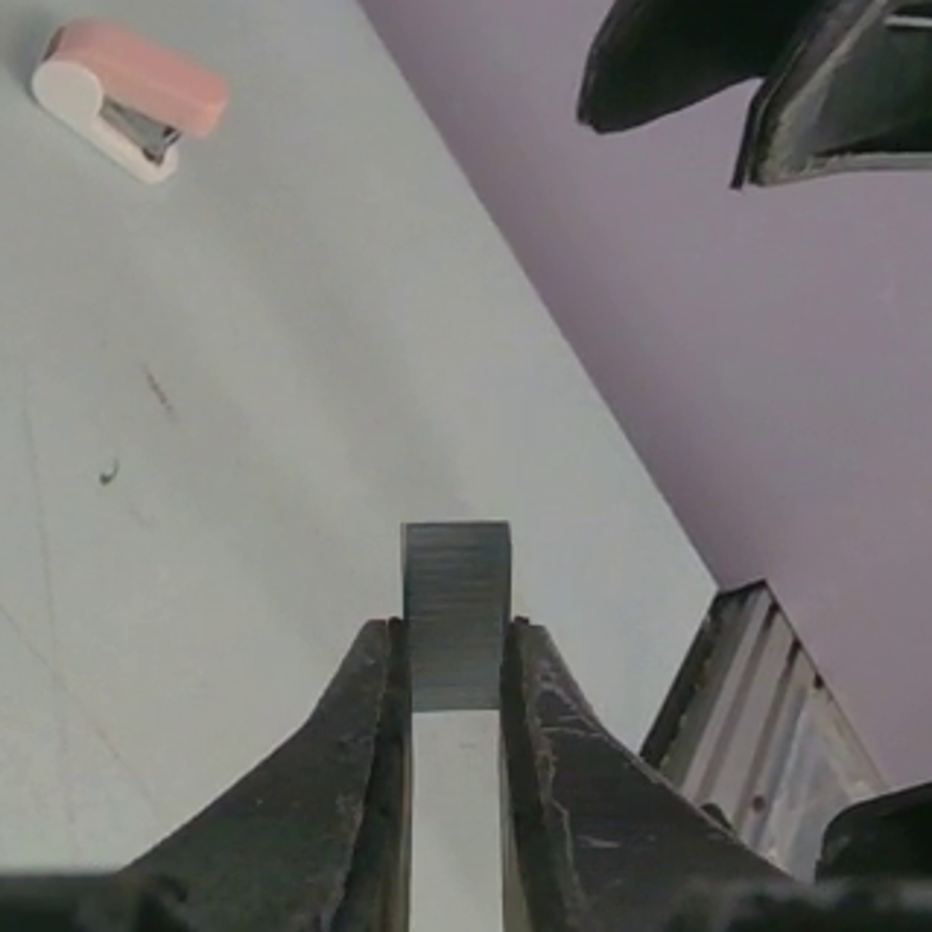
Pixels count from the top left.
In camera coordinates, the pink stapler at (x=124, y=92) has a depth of 46.7 cm.
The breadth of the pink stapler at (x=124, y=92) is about 6.1 cm.
